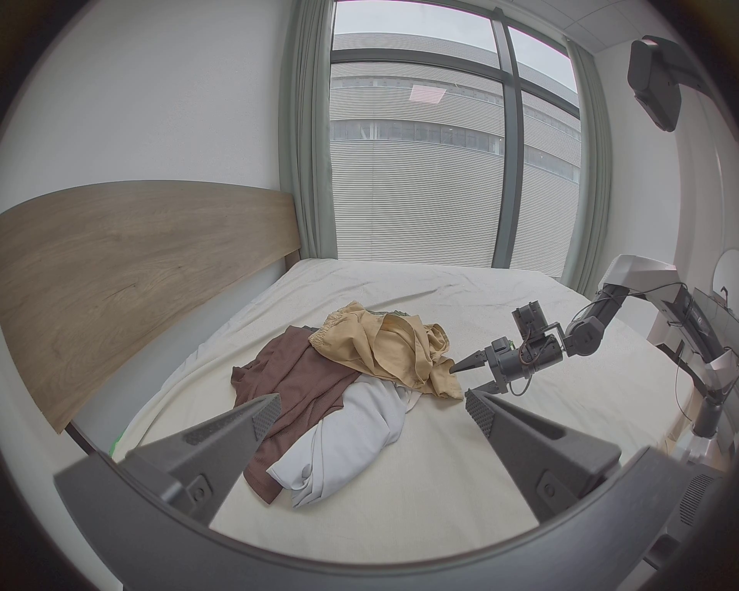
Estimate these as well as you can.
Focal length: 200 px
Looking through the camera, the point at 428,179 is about 130.2 cm away.
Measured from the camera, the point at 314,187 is 118.3 cm away.
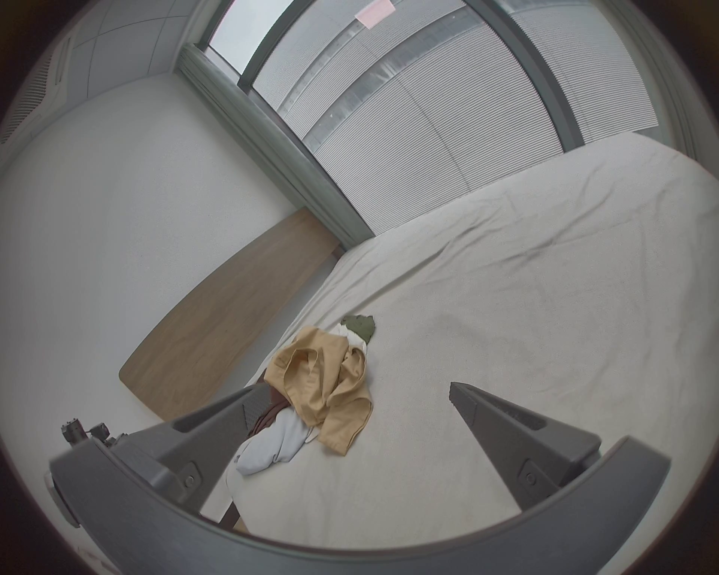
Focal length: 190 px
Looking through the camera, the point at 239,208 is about 105.4 cm away.
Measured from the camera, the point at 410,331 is 43.0 cm away.
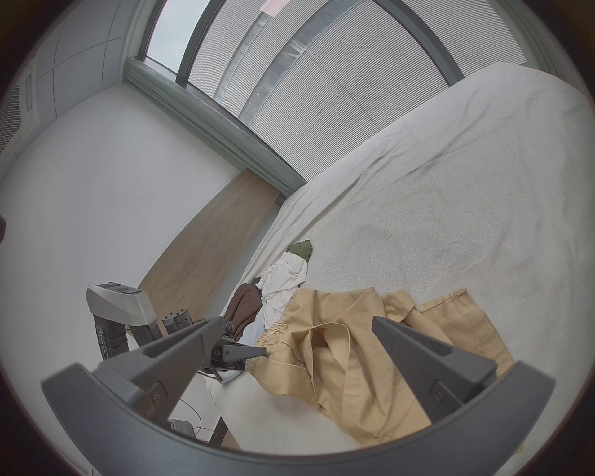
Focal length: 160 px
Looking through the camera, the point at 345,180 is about 69.0 cm away.
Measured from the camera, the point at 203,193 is 110.2 cm away.
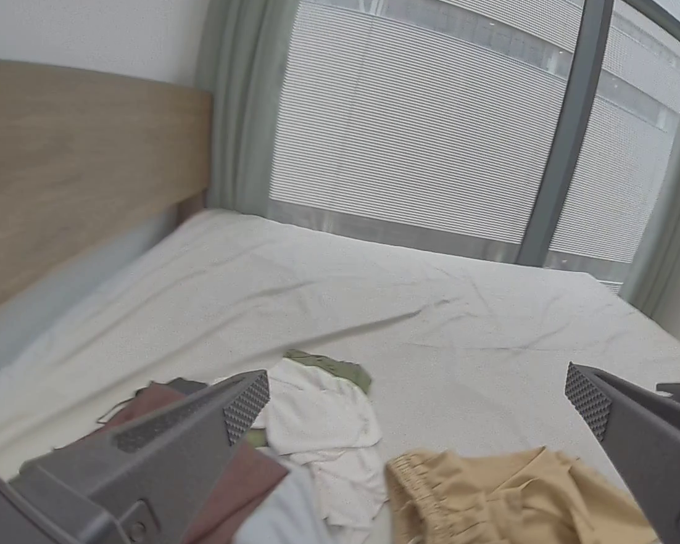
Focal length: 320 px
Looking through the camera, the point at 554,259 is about 146.2 cm away.
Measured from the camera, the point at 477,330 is 84.8 cm away.
